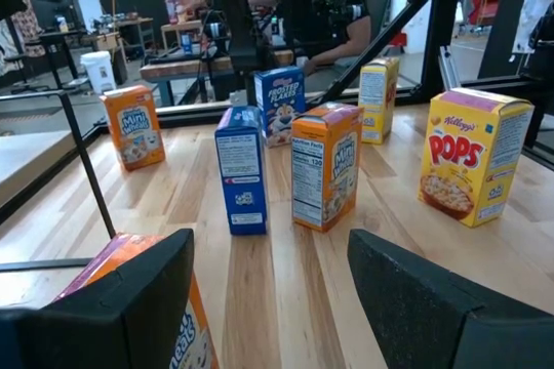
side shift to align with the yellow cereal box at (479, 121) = 20.3 cm to the right
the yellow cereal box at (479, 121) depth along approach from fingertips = 20.7 cm
